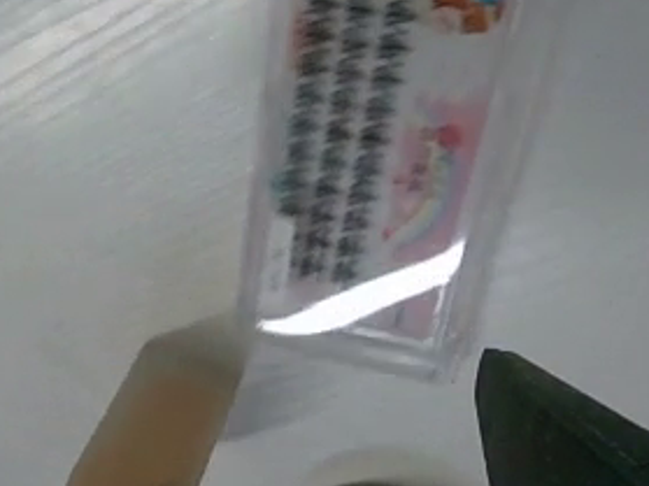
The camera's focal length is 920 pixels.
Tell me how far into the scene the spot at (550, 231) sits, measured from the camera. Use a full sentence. The camera sees the spot at (550, 231) at a depth of 0.242 m.
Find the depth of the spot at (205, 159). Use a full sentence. From the lens, the spot at (205, 159) is about 0.247 m away.
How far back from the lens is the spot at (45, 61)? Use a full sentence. In camera coordinates, the spot at (45, 61) has a depth of 0.240 m.
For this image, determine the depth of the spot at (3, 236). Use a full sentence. The spot at (3, 236) lies at roughly 0.268 m from the camera.
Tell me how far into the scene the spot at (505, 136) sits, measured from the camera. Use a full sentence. The range from the camera to the spot at (505, 136) is 0.232 m.
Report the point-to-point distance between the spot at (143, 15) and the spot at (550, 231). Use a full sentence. The distance from the spot at (143, 15) to the spot at (550, 231) is 0.119 m.
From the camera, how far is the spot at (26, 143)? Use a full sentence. From the viewpoint of this photo, the spot at (26, 143) is 0.252 m away.
